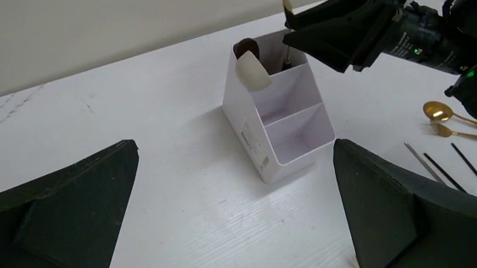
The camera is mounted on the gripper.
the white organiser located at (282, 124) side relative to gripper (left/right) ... right
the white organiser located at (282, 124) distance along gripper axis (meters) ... 0.169
